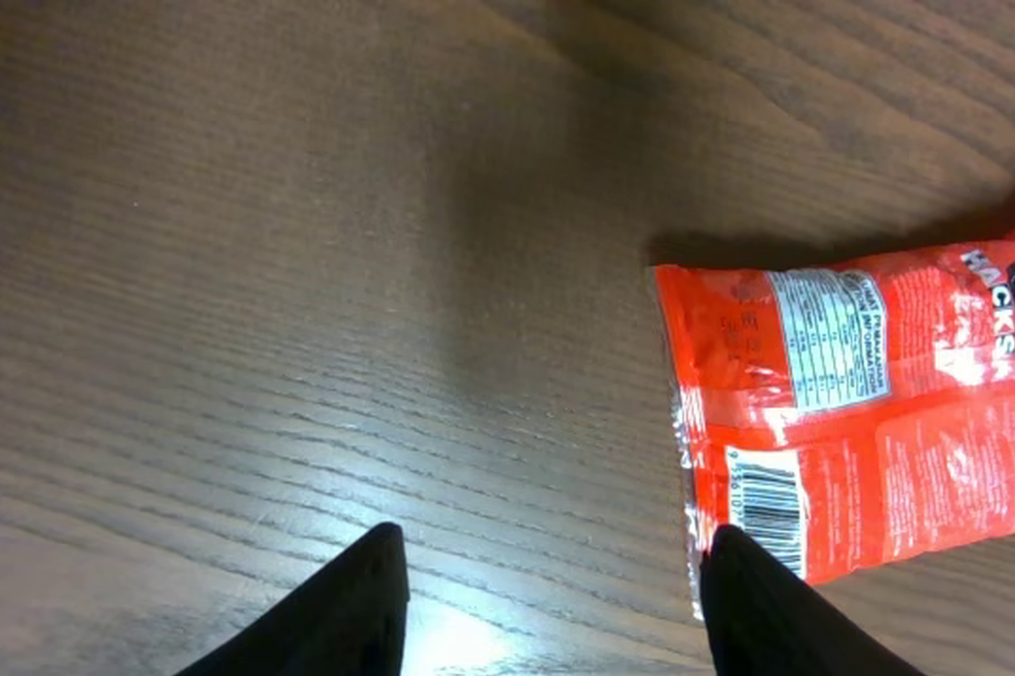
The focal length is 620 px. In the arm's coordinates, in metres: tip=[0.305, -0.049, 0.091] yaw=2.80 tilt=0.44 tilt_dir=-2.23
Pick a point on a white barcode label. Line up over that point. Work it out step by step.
White barcode label: pixel (766, 499)
Spot straight below the gripper: (502, 434)
Gap right in the picture ≈ 0.077 m
Gap up in the picture ≈ -0.016 m
Picture right, in the arm's axes = (cos(yaw), sin(yaw)) = (cos(2.80), sin(2.80)) = (-0.942, 0.335)
Picture up, in the arm's axes = (-sin(yaw), cos(yaw)) = (-0.335, -0.942)
Move = gap right * picture right + gap up * picture up = 0.077 * (-0.942, 0.335) + (-0.016) * (-0.335, -0.942) = (-0.067, 0.041) m
New position = tip + move = (0.305, -0.049) + (-0.067, 0.041) = (0.238, -0.008) m
Distance to move = sqrt((-0.067)^2 + 0.041^2) = 0.079 m
Lined up before the move (within 0.02 m)? 0.079 >= 0.02, so no
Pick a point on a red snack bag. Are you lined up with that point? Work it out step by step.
Red snack bag: pixel (896, 425)
Spot straight below the gripper: (502, 434)
Gap right in the picture ≈ 0.114 m
Gap up in the picture ≈ 0.007 m
Picture right, in the arm's axes = (cos(yaw), sin(yaw)) = (cos(2.80), sin(2.80)) = (-0.942, 0.335)
Picture up, in the arm's axes = (-sin(yaw), cos(yaw)) = (-0.335, -0.942)
Move = gap right * picture right + gap up * picture up = 0.114 * (-0.942, 0.335) + 0.007 * (-0.335, -0.942) = (-0.110, 0.032) m
New position = tip + move = (0.305, -0.049) + (-0.110, 0.032) = (0.195, -0.017) m
Distance to move = sqrt((-0.110)^2 + 0.032^2) = 0.115 m
Lined up (within 0.02 m)? 0.115 >= 0.02, so no
